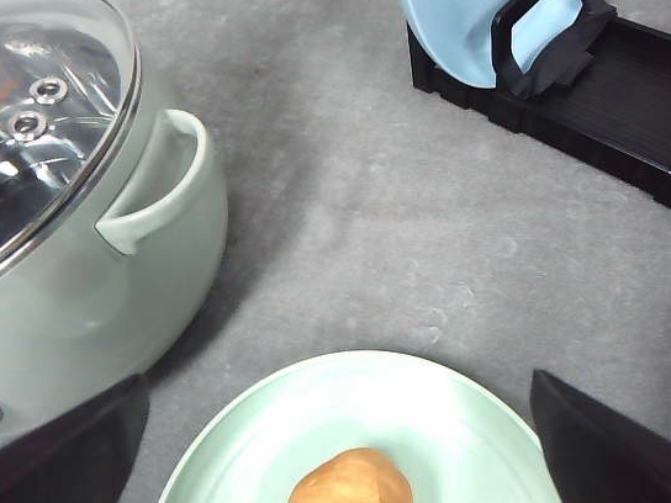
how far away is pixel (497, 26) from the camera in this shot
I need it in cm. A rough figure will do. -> Pixel (497, 26) sits about 34 centimetres away.
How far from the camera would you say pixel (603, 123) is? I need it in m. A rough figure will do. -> Roughly 0.36 metres.
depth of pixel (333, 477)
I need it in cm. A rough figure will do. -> 23 centimetres, roughly.
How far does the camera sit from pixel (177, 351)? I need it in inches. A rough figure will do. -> That's 14 inches.
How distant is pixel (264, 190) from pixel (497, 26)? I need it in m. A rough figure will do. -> It comes to 0.19 metres.
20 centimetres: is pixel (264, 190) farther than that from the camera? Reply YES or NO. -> YES
